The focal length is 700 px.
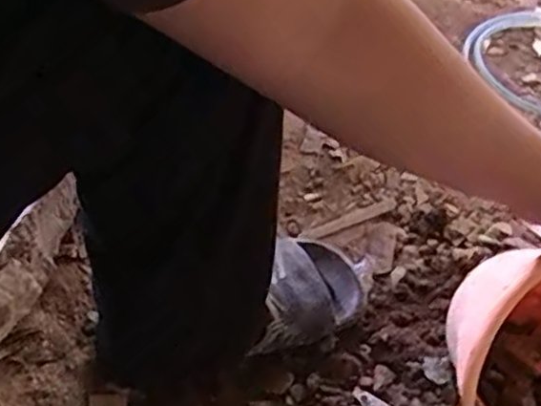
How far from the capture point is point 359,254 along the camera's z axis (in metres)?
0.846

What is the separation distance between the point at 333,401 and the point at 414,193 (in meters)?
0.293

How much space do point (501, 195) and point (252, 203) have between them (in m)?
0.204

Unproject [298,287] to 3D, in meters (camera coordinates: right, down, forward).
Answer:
(0.029, 0.089, 0.744)

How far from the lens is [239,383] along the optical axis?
74.4 centimetres

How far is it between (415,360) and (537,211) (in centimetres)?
27.5

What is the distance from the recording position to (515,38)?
108.3 cm

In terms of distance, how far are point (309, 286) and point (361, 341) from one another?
0.295 feet

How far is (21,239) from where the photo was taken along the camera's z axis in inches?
26.19

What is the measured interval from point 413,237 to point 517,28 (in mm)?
445

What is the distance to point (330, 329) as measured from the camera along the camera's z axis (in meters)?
0.764

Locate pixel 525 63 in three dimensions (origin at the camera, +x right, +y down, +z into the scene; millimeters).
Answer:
(384, -211, 1060)

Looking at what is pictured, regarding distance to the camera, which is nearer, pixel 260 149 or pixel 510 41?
pixel 260 149

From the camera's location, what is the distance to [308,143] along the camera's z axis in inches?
36.39

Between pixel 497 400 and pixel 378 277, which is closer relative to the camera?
pixel 497 400

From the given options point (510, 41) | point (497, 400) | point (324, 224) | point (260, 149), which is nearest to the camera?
point (260, 149)

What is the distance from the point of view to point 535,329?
0.749 m

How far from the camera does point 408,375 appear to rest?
29.62 inches

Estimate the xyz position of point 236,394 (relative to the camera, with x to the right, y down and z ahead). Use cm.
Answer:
(-3.6, 20.1, 73.8)

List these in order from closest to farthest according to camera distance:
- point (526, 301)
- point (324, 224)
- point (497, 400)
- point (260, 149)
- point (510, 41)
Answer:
point (260, 149), point (497, 400), point (526, 301), point (324, 224), point (510, 41)

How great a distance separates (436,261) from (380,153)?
0.401 m

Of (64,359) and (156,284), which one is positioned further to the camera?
(64,359)

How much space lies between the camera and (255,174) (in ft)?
1.918
